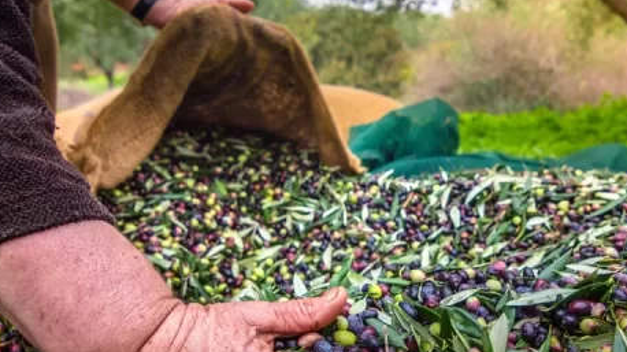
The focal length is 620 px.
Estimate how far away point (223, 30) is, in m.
1.231
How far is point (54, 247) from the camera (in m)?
0.627
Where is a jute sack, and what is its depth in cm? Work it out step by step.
Location: (208, 95)
Edge pixels: (44, 95), (397, 103)
Size in the image = √((397 − 44)² + (103 − 95)²) = 353 px
Real size ≈ 75.0 cm
Depth = focal length × real size / size in the image = 620 × 75.0 / 353 = 131.7 cm
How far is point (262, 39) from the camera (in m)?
1.316
